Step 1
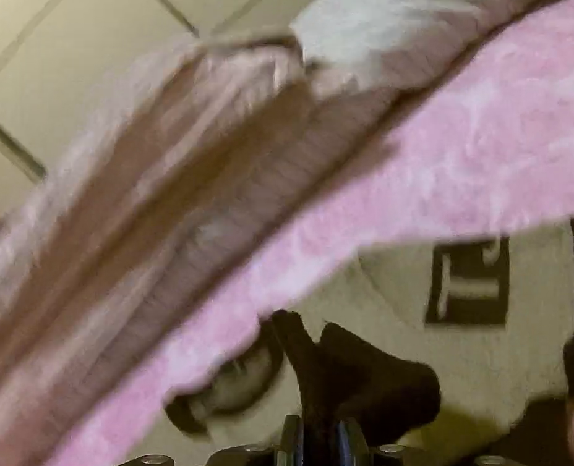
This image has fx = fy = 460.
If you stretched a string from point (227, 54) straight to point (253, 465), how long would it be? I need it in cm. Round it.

41 cm.

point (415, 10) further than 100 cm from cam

No.

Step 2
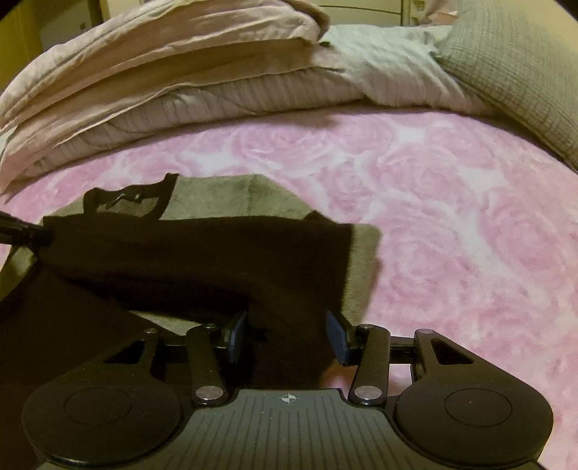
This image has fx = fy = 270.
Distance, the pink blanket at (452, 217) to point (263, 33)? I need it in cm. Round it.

32 cm.

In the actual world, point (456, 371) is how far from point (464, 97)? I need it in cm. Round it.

49 cm.

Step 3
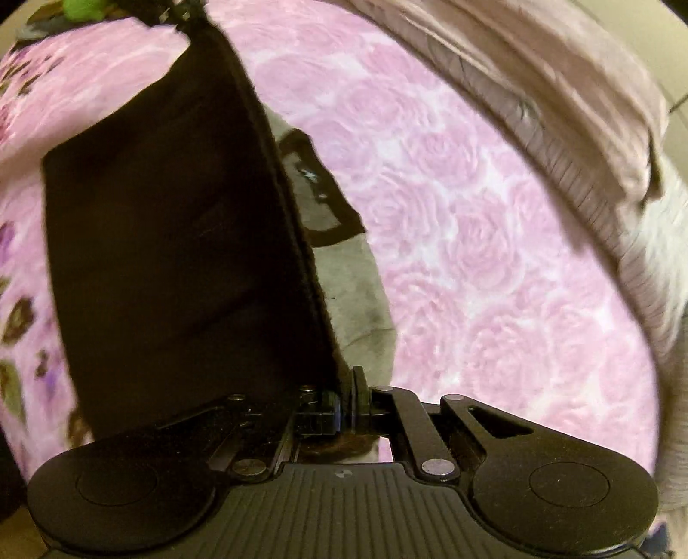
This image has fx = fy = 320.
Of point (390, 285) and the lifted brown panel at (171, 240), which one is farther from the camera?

Point (390, 285).

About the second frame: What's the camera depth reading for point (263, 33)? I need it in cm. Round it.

26 cm.

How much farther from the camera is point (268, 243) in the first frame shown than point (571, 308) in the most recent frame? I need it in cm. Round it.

19 cm.

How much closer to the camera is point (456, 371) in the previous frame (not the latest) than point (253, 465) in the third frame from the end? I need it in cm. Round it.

3 cm.

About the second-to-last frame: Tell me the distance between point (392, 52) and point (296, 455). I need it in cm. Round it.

48 cm.

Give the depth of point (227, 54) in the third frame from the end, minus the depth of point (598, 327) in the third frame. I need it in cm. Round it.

15 cm.

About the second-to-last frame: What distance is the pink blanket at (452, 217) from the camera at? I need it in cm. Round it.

21 cm.

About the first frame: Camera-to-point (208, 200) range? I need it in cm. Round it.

46 cm.

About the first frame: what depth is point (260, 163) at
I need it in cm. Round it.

46 cm.

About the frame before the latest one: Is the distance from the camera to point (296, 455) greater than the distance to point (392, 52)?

No.

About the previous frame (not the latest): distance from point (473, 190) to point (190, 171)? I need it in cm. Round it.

32 cm.

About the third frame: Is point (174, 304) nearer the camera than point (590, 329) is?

Yes.

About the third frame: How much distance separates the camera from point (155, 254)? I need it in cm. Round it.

21 cm.

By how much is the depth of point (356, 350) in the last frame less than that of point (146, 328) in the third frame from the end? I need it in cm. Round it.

27 cm.

